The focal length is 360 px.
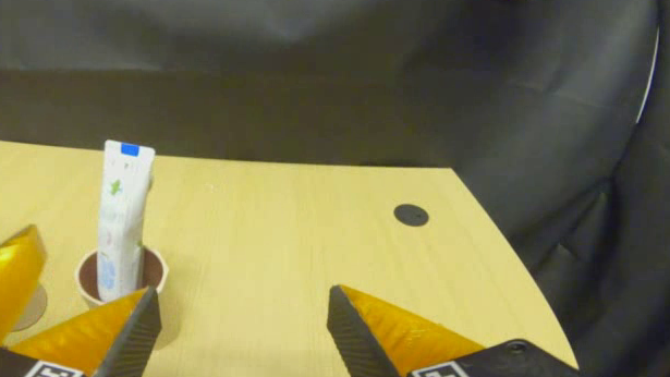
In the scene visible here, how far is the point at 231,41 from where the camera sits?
421 millimetres

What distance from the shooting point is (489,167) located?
2.030ft

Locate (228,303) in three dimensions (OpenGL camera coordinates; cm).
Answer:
(-9.5, -12.5, -31.4)

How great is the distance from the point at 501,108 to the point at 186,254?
527mm

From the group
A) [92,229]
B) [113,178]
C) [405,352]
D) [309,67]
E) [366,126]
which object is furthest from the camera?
[366,126]

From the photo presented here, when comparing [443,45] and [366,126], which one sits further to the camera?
[366,126]

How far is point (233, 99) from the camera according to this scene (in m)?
0.476

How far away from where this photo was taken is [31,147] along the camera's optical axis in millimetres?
477

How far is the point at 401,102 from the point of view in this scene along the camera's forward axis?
51.8cm

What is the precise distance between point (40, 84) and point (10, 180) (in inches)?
7.37

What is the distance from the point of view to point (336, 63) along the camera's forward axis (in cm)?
46.3

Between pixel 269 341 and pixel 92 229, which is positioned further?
pixel 92 229

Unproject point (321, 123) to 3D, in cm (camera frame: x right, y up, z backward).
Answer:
(-1.7, 10.8, -52.1)

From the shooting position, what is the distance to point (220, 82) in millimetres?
457

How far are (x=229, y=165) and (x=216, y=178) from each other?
0.139 feet

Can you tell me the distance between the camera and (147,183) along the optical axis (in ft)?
0.756

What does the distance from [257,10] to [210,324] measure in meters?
0.415
